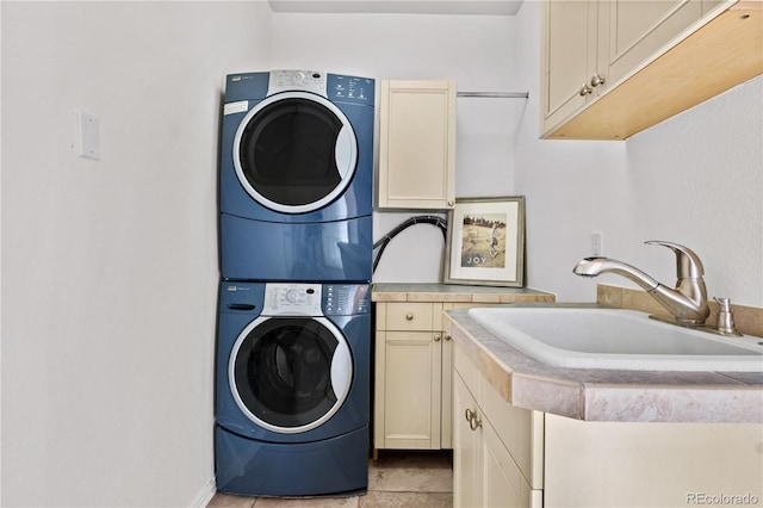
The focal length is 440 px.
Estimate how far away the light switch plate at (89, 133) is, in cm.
113.3
